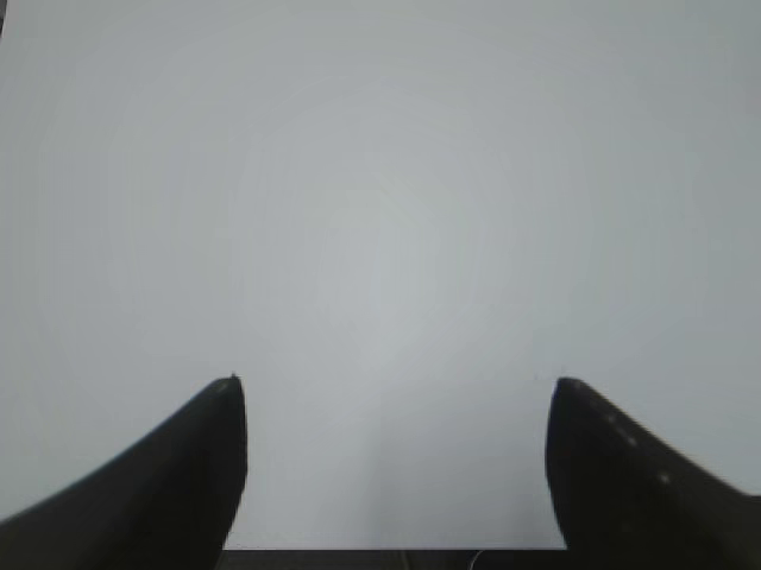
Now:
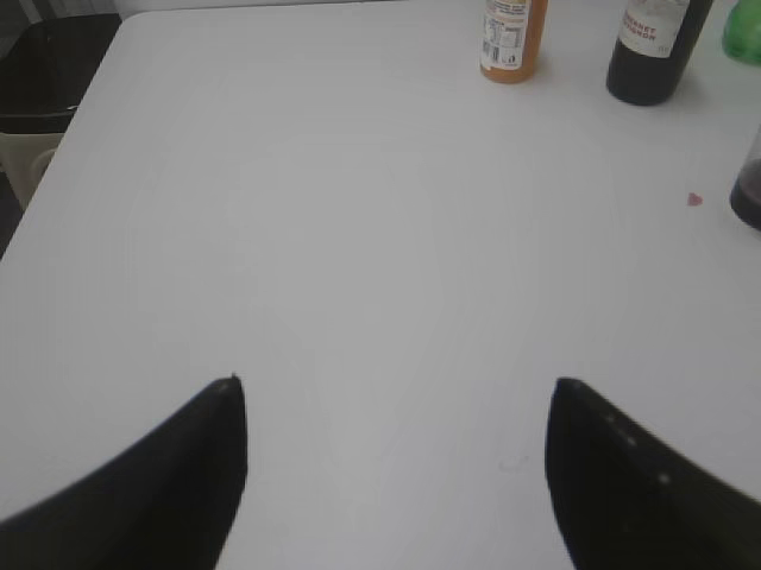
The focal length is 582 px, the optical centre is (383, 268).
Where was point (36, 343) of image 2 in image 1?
[63, 261]
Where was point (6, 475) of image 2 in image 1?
[60, 403]
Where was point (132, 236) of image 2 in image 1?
[143, 126]
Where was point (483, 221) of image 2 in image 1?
[552, 103]
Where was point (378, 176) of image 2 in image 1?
[425, 35]
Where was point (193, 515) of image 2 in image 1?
on the gripper
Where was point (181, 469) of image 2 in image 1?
on the gripper
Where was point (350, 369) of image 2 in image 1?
[392, 298]
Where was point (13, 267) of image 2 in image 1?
[22, 167]
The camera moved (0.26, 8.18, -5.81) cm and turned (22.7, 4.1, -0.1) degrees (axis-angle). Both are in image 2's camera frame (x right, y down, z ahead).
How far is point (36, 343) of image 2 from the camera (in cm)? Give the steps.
Match in image 1: (63, 261)
Lens distortion: small
With the camera's turn undone = (63, 261) rotated by (-22.7, -4.1, 0.1) degrees = (-23, 508)
Disparity in y = 508 - 343 = 165 px
Pixels from centre = 508 - 268 = 240 px
Depth = (focal length * move down - pixels from centre * move ahead) / disparity = (582 * 8.18 - 240 * (-5.81)) / 165 = (4760.76 - (-1394.4)) / 165 = 6155.16 / 165 = 37.3 cm
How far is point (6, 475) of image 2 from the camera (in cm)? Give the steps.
Match in image 1: (60, 403)
Lens distortion: small
With the camera's turn undone = (60, 403) rotated by (-22.7, -4.1, 0.1) degrees = (-73, 702)
Disparity in y = 702 - 475 = 227 px
Pixels from centre = 702 - 268 = 434 px
Depth = (focal length * move down - pixels from centre * move ahead) / disparity = (582 * 8.18 - 434 * (-5.81)) / 227 = (4760.76 - (-2521.54)) / 227 = 7282.3 / 227 = 32.1 cm
